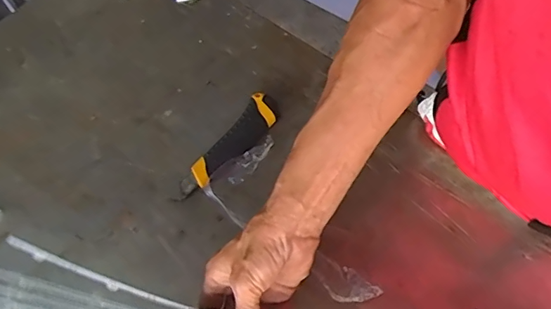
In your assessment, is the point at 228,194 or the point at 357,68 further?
the point at 228,194

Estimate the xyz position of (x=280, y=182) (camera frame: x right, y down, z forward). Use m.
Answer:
(0.004, 0.024, 0.394)

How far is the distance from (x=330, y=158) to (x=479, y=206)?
0.237 meters

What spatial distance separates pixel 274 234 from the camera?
38.3 cm

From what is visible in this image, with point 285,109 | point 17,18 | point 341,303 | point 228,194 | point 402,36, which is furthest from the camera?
point 17,18

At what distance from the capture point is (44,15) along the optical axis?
0.659 m

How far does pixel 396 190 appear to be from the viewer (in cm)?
53.4

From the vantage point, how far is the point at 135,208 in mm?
534

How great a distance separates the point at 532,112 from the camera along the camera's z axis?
0.287m

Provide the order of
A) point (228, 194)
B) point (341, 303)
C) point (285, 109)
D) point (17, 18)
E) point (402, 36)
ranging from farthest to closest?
point (17, 18) > point (285, 109) > point (228, 194) > point (341, 303) > point (402, 36)

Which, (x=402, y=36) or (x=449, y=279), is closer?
(x=402, y=36)

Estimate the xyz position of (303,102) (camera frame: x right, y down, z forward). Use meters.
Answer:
(0.036, -0.066, 0.593)

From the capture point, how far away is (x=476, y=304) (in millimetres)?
471

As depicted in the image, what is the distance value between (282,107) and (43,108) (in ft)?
0.998

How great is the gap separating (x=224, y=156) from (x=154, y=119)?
0.365 ft

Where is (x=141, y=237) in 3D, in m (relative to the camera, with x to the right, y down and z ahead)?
(-0.148, 0.092, 0.516)

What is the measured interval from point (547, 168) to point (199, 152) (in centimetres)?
36.9

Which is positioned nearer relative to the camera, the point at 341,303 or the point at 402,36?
the point at 402,36

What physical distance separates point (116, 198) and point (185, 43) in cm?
23.9

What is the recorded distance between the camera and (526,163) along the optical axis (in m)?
0.325

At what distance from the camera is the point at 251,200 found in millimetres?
536

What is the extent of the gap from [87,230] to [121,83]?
0.200 m

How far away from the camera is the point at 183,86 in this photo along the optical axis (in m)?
0.611
